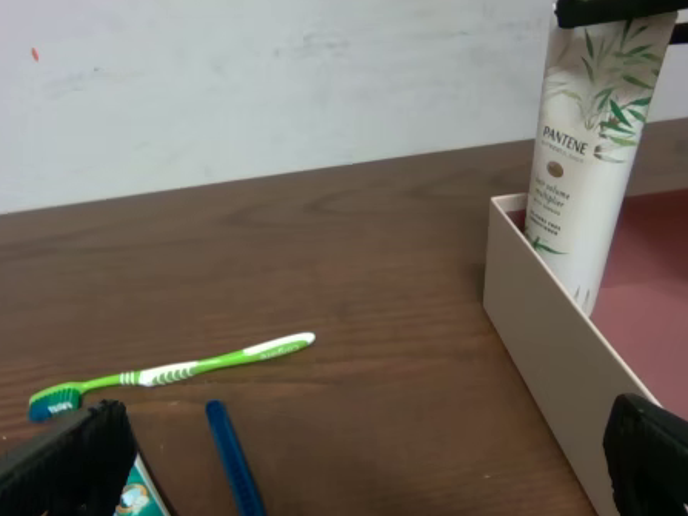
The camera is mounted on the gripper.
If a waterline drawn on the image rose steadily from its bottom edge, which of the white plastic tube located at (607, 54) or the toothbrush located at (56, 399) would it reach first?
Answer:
The toothbrush.
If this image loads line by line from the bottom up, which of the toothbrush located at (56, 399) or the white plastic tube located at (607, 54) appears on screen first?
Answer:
The toothbrush.
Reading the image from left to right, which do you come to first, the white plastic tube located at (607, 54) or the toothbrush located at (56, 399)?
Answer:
The toothbrush.
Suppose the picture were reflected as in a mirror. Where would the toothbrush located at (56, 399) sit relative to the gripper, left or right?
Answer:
Right.
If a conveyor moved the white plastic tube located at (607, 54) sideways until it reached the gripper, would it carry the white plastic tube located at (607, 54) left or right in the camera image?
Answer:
Left.
